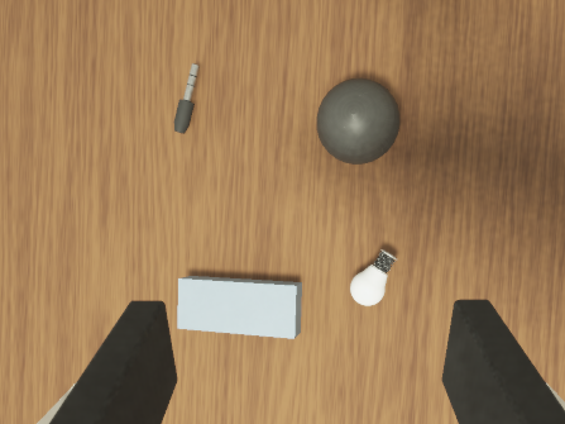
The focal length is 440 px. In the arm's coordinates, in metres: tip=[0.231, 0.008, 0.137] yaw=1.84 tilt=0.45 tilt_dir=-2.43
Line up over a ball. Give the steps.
Ball: pixel (358, 120)
Spot straight below the gripper: (370, 263)
Offset right in the image ≈ -0.003 m
Offset up in the image ≈ 0.093 m
Image right, in the arm's axes = (cos(yaw), sin(yaw)) = (cos(1.84), sin(1.84)) = (-0.266, 0.964)
Image up, in the arm's axes = (-sin(yaw), cos(yaw)) = (-0.964, -0.266)
Move = offset right * image right + offset up * image up = -0.003 * (-0.266, 0.964) + 0.093 * (-0.964, -0.266) = (-0.089, -0.028) m
Target = tip + move = (0.231, 0.008) + (-0.089, -0.028) = (0.142, -0.020) m
Length of the move = sqrt((-0.089)^2 + (-0.028)^2) = 0.093 m
Lined up already (within 0.02 m)? 0.093 >= 0.02, so no
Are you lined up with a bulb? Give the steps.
Bulb: pixel (372, 280)
Spot straight below the gripper: (370, 263)
Offset right in the image ≈ 0.002 m
Offset up in the image ≈ -0.010 m
Image right, in the arm's axes = (cos(yaw), sin(yaw)) = (cos(1.84), sin(1.84)) = (-0.266, 0.964)
Image up, in the arm's axes = (-sin(yaw), cos(yaw)) = (-0.964, -0.266)
Move = offset right * image right + offset up * image up = 0.002 * (-0.266, 0.964) + (-0.010) * (-0.964, -0.266) = (0.009, 0.005) m
Target = tip + move = (0.231, 0.008) + (0.009, 0.005) = (0.240, 0.013) m
Length of the move = sqrt(0.009^2 + 0.005^2) = 0.010 m
Lined up (within 0.02 m)? 0.010 < 0.02, so yes
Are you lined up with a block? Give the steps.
Block: pixel (240, 306)
Spot straight below the gripper: (370, 263)
Offset right in the image ≈ -0.096 m
Offset up in the image ≈ -0.033 m
Image right, in the arm's axes = (cos(yaw), sin(yaw)) = (cos(1.84), sin(1.84)) = (-0.266, 0.964)
Image up, in the arm's axes = (-sin(yaw), cos(yaw)) = (-0.964, -0.266)
Move = offset right * image right + offset up * image up = -0.096 * (-0.266, 0.964) + (-0.033) * (-0.964, -0.266) = (0.057, -0.084) m
Target = tip + move = (0.231, 0.008) + (0.057, -0.084) = (0.288, -0.076) m
Length of the move = sqrt(0.057^2 + (-0.084)^2) = 0.102 m
Lined up (within 0.02 m)? 0.102 >= 0.02, so no
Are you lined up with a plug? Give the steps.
Plug: pixel (186, 103)
Spot straight below the gripper: (370, 263)
Offset right in the image ≈ -0.142 m
Offset up in the image ≈ 0.125 m
Image right, in the arm's axes = (cos(yaw), sin(yaw)) = (cos(1.84), sin(1.84)) = (-0.266, 0.964)
Image up, in the arm's axes = (-sin(yaw), cos(yaw)) = (-0.964, -0.266)
Move = offset right * image right + offset up * image up = -0.142 * (-0.266, 0.964) + 0.125 * (-0.964, -0.266) = (-0.083, -0.170) m
Target = tip + move = (0.231, 0.008) + (-0.083, -0.170) = (0.148, -0.162) m
Length of the move = sqrt((-0.083)^2 + (-0.170)^2) = 0.189 m
Lined up (within 0.02 m)? 0.189 >= 0.02, so no
